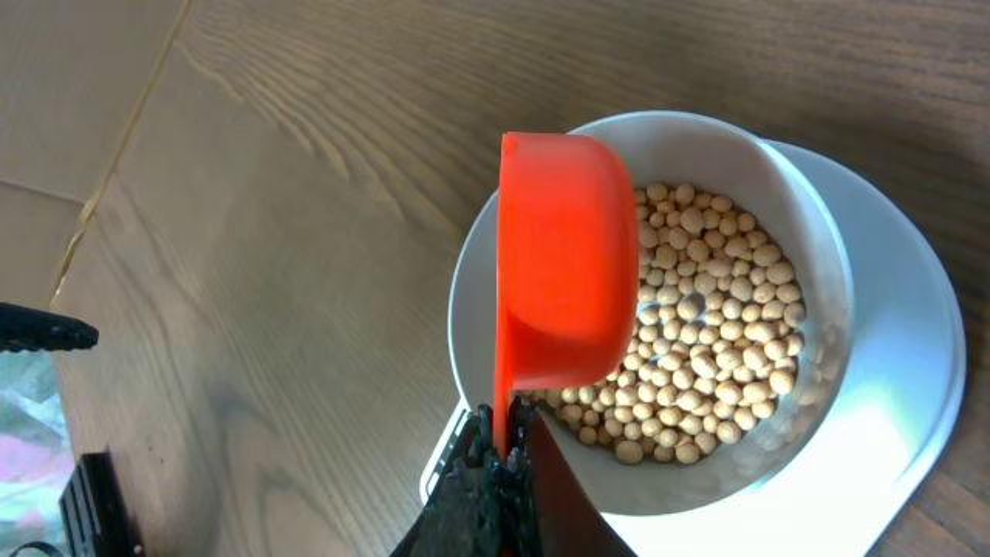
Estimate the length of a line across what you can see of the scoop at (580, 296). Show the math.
Physical span ≈ 2.8 cm
Endpoints: (499, 294), (635, 298)
Span in pixels = √((635 - 499)² + (298 - 294)²) = 136 px
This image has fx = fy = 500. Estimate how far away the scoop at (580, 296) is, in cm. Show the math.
Depth = focal length · physical span / span in pixels = 500 · 2.8 / 136 = 10.3 cm
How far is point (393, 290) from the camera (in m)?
0.323
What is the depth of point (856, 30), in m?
0.202
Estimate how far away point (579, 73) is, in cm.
27.6
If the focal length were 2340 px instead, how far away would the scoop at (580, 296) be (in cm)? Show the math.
Depth = focal length · physical span / span in pixels = 2340 · 2.8 / 136 = 48.2 cm
